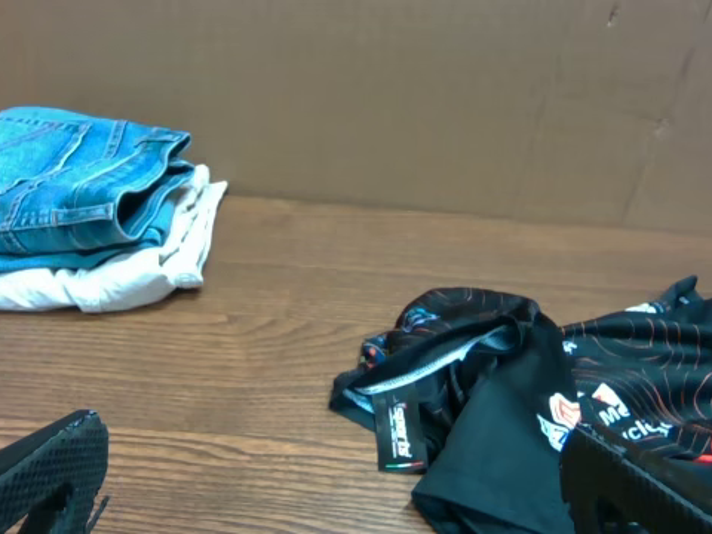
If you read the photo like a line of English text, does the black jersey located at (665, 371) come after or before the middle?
after
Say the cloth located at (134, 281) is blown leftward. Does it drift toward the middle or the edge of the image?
the edge
